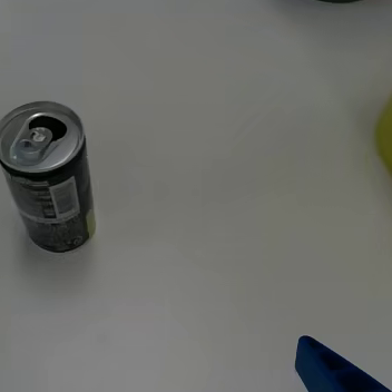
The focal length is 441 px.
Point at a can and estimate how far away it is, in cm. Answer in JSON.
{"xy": [47, 179], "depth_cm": 24.2}
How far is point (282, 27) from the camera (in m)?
0.458
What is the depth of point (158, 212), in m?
0.339
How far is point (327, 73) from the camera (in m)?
0.427
